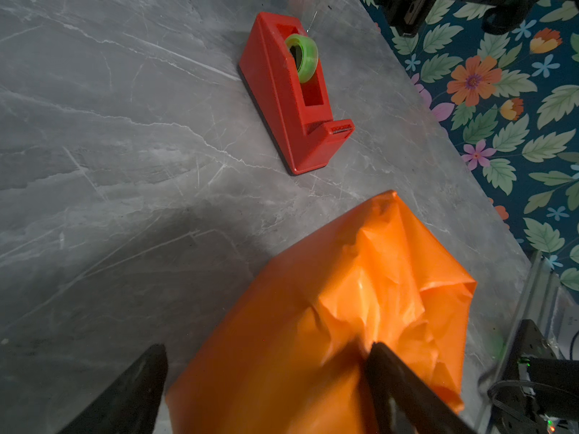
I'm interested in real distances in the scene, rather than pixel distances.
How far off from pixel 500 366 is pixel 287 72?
0.461 metres

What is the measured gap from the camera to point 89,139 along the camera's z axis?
183 millimetres

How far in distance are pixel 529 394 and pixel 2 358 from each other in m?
0.519

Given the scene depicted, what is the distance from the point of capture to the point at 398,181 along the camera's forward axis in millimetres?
374

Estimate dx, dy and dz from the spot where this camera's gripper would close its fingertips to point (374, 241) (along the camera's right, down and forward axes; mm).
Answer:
(43, -41, 10)

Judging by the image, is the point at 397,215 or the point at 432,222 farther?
the point at 432,222

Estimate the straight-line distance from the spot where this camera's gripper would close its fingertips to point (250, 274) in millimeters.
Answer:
120

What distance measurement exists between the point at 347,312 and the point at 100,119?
0.768 feet

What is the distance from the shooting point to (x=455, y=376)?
103mm

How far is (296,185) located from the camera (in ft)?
0.892

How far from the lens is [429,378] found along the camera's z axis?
0.320ft

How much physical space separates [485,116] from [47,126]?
756 millimetres

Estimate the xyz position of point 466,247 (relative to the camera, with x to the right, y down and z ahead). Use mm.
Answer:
(307, 50, 448)

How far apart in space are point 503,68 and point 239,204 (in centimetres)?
63.4

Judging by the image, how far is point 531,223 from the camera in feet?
1.979

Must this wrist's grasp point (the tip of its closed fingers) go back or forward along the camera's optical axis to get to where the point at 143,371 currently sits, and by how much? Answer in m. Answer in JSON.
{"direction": "back", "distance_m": 0.020}

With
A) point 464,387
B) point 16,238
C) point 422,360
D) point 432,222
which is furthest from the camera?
point 432,222

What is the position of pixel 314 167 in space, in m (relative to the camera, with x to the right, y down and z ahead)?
(0.028, -0.054, 0.285)

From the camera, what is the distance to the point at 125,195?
183 millimetres

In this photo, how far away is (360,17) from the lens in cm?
51.4

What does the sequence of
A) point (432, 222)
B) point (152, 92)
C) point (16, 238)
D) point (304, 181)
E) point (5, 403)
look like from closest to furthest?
point (5, 403)
point (16, 238)
point (152, 92)
point (304, 181)
point (432, 222)

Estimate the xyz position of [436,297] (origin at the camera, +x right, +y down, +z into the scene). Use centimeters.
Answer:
(6.6, 3.4, 11.5)

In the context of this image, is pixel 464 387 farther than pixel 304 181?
Yes

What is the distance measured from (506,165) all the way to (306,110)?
0.585 metres

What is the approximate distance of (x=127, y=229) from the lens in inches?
6.94

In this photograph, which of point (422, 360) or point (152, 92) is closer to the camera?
point (422, 360)

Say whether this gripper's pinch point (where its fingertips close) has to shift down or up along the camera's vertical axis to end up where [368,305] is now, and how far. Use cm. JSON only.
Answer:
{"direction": "up", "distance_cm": 1.9}
